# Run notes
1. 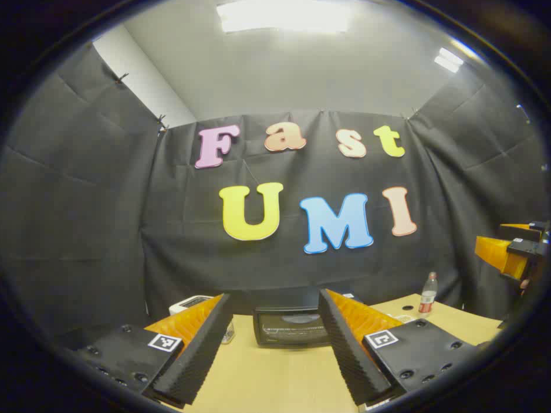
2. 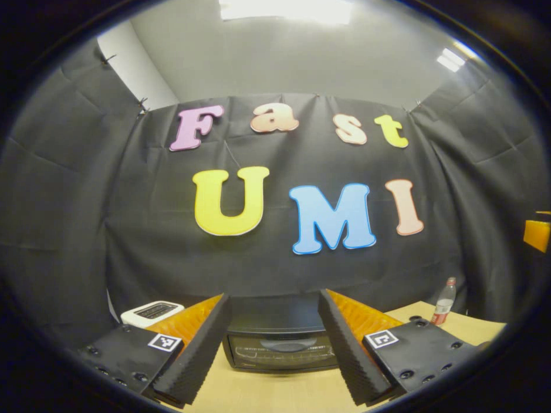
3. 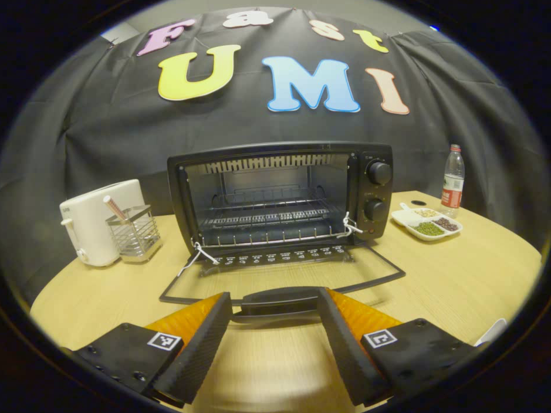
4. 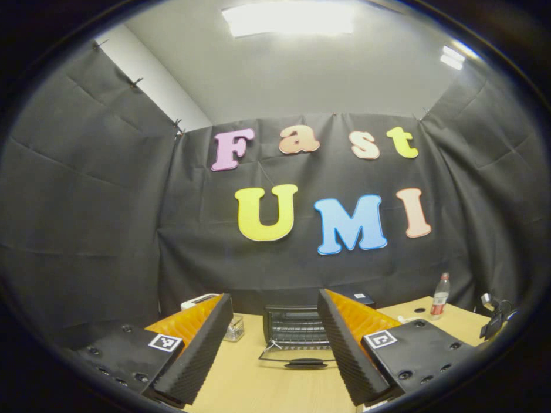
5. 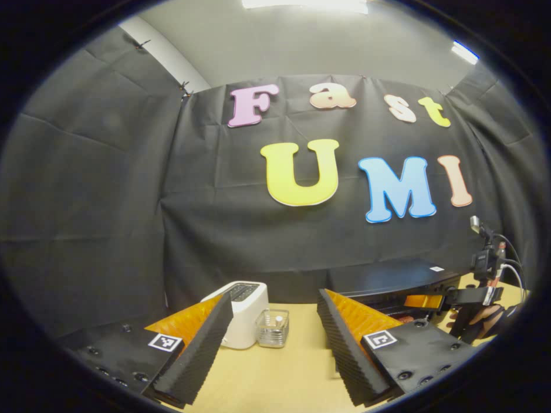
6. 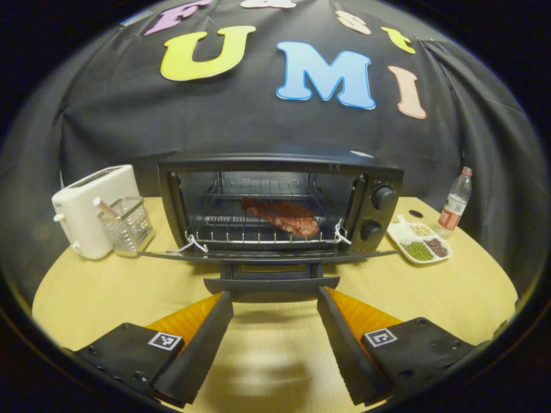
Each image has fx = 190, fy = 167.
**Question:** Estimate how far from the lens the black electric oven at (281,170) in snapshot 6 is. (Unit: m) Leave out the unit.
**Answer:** 0.225

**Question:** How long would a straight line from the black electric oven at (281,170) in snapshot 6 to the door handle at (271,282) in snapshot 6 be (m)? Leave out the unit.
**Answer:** 0.147

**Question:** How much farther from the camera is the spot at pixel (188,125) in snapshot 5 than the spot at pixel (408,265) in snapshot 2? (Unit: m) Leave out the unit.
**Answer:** 0.251

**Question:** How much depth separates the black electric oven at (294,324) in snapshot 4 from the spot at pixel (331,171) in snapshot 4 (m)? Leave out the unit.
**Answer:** 0.426

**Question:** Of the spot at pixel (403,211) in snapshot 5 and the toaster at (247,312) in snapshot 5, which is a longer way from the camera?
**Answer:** spot at pixel (403,211) in snapshot 5

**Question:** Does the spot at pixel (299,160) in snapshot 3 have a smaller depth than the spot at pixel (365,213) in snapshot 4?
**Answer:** yes

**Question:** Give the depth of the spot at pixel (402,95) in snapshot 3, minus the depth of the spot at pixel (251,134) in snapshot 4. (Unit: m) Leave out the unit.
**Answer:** -0.653

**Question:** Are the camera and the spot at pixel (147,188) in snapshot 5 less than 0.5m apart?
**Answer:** no

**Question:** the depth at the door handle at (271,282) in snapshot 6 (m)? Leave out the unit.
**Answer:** 0.143

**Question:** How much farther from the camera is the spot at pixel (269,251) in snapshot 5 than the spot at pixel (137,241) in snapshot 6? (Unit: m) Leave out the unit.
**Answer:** 0.426

